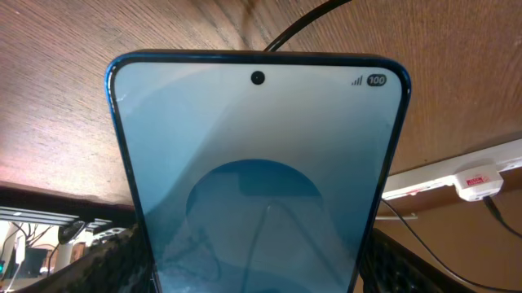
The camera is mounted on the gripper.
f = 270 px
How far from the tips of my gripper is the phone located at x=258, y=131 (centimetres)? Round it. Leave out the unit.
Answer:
4
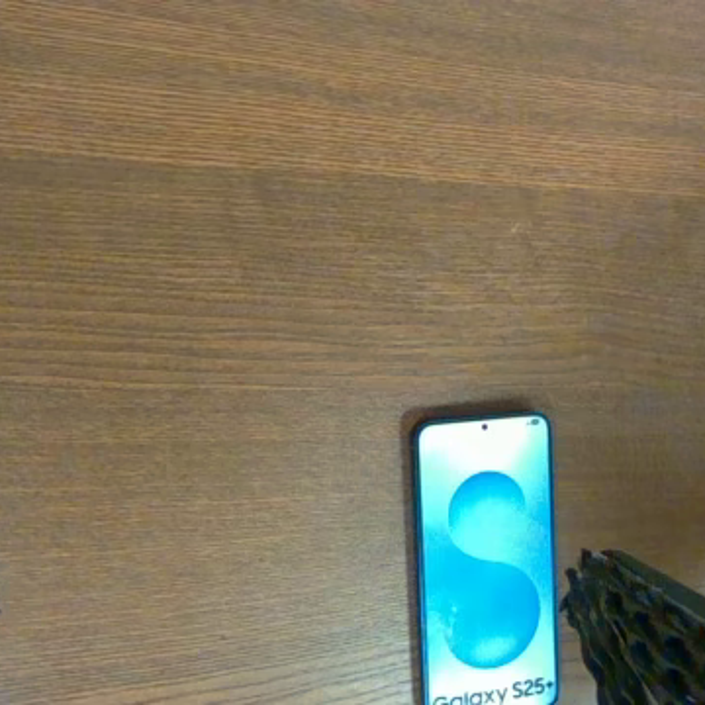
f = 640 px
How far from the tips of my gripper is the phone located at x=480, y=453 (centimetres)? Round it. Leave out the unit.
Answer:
25
